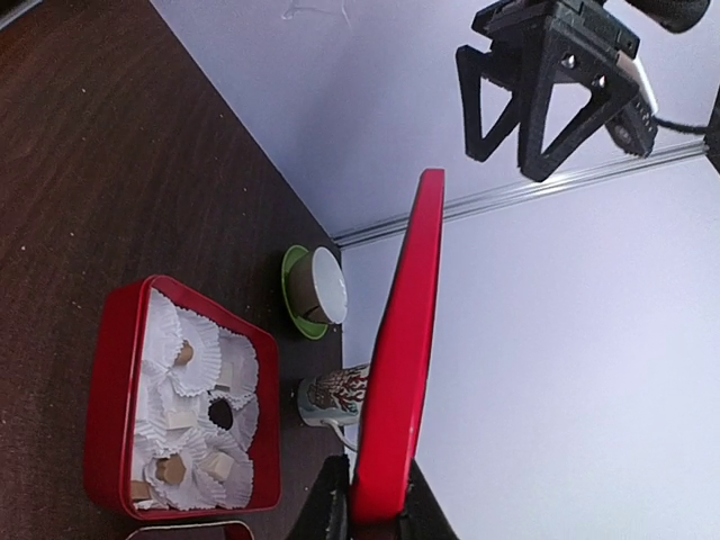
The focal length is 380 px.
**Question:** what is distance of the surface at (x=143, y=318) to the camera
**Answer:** ~23.8 cm

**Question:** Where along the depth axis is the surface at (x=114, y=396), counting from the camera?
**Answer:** ~21.5 cm

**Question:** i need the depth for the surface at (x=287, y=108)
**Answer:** ~59.7 cm

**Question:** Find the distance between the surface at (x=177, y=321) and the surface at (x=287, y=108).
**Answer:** ~42.8 cm

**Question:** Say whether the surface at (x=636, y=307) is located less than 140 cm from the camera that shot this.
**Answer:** Yes

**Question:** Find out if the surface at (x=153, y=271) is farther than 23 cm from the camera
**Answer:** Yes

